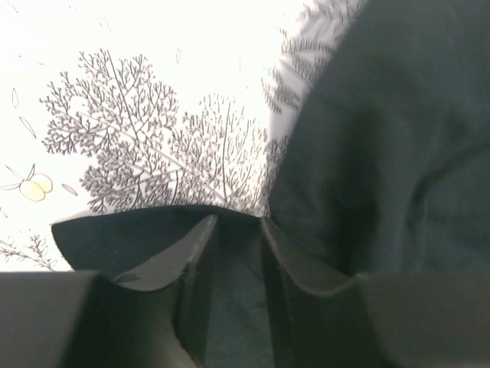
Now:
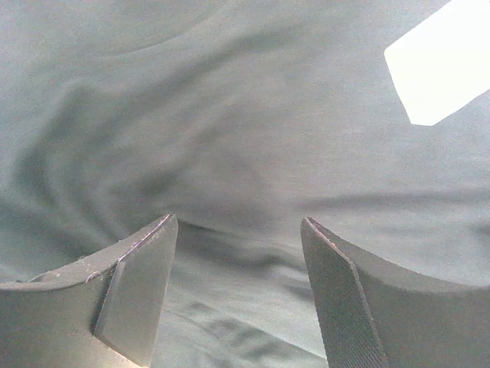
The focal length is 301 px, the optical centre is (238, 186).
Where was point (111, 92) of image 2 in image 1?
out of view
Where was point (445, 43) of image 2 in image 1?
out of view
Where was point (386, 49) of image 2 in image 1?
out of view
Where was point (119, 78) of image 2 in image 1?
out of view
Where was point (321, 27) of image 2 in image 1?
out of view
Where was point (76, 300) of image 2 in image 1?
on the gripper
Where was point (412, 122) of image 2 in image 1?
out of view
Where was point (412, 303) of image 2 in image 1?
on the gripper
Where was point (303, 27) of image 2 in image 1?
out of view
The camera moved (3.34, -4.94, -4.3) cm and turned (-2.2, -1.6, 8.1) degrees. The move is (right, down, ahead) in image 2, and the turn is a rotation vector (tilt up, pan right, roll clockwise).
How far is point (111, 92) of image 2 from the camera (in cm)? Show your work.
In image 1: out of view, so can't triangulate
Depth ~ 14.6 cm
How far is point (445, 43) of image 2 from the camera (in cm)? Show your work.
In image 1: out of view, so can't triangulate
Depth ~ 16.4 cm
